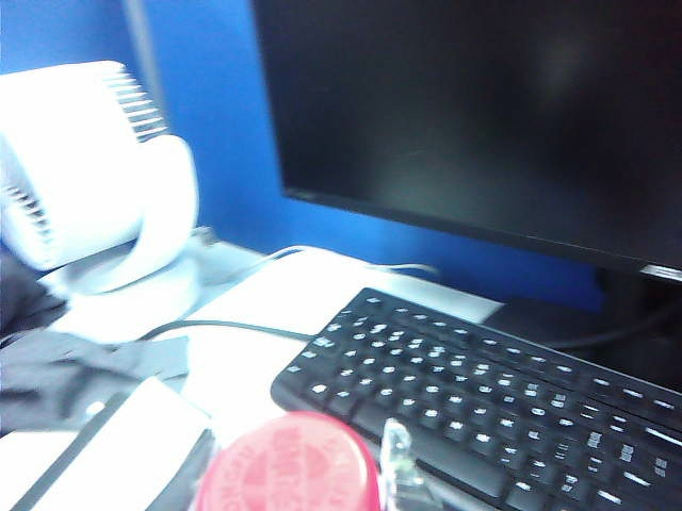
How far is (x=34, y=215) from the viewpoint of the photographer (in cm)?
47.6

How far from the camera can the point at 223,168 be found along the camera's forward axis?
27.59 inches

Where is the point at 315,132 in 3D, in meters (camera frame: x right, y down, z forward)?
(-0.025, -0.098, 0.391)

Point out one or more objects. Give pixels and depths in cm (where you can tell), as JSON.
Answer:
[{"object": "keyboard", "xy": [501, 405], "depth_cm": 34.6}, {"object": "white fan", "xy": [86, 171], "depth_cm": 45.5}, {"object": "cap", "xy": [289, 468]}]

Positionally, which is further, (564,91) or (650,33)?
(564,91)

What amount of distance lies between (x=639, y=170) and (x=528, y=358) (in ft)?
0.551

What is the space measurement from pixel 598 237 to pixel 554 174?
0.159ft

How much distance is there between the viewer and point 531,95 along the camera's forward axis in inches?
11.19

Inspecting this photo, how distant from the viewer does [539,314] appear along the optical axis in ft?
1.508

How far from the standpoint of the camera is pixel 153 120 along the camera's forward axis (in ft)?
1.664

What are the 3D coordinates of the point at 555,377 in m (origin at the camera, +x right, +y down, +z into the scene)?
(0.154, 0.091, 0.359)

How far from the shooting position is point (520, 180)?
31.3cm

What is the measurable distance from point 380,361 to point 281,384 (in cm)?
8.3

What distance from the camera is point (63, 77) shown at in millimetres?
465

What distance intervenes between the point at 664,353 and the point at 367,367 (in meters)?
0.215

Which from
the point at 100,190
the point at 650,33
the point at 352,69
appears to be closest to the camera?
the point at 650,33

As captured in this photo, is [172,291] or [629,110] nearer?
[629,110]

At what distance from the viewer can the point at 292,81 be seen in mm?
380
